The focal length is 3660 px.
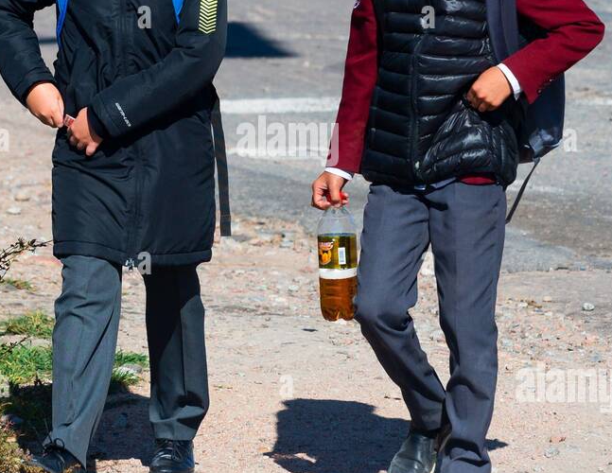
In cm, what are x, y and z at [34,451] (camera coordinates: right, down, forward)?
(-79, 63, 1064)

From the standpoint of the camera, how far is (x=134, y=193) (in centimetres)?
973

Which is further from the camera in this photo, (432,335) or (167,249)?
(432,335)

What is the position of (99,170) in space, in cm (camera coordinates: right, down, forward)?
(-55, -18, 975)

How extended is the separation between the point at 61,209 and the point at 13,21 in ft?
1.78

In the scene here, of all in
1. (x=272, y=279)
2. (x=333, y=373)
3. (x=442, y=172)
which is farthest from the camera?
(x=272, y=279)

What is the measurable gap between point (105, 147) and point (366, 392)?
96.5 inches

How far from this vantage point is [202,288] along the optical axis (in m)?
14.3

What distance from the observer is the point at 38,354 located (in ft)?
39.6

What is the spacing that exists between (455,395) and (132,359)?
110 inches

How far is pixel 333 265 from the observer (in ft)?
32.5

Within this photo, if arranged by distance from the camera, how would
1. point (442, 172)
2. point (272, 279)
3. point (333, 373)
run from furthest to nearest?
point (272, 279) > point (333, 373) > point (442, 172)

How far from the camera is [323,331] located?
1318 centimetres

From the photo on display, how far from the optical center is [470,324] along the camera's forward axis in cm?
960

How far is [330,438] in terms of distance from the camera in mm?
11182

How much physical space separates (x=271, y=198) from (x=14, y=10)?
6588 millimetres

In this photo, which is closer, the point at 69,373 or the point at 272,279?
the point at 69,373

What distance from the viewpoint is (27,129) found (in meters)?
18.6

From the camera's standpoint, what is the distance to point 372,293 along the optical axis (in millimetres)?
9559

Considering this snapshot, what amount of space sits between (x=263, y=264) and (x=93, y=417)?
5.04 meters

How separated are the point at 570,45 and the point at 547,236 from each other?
6077mm

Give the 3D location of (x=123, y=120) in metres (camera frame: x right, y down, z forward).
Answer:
(-0.47, -0.30, 9.50)
